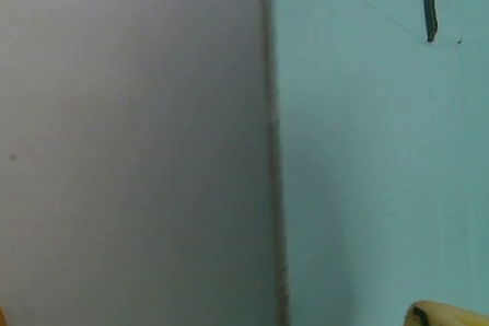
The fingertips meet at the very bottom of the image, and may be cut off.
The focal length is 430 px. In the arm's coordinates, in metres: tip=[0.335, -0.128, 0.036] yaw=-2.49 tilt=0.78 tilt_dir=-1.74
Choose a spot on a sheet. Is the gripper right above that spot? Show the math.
Sheet: at (376, 176)
Spot straight below the gripper: (149, 299)
Error right in the picture ~ 0.096 m
Error up in the picture ~ 0.034 m
Picture right, in the arm's axes = (cos(yaw), sin(yaw)) = (cos(-2.49), sin(-2.49)) = (-0.795, -0.606)
Picture up, in the arm's axes = (-sin(yaw), cos(yaw)) = (0.606, -0.795)
Move = error right * picture right + error up * picture up = 0.096 * (-0.795, -0.606) + 0.034 * (0.606, -0.795) = (-0.056, -0.085) m
New position = tip + move = (0.335, -0.128) + (-0.056, -0.085) = (0.279, -0.213) m
Distance to move = sqrt((-0.056)**2 + (-0.085)**2) = 0.102 m
Lined up (within 0.02 m)? 0.102 >= 0.02, so no
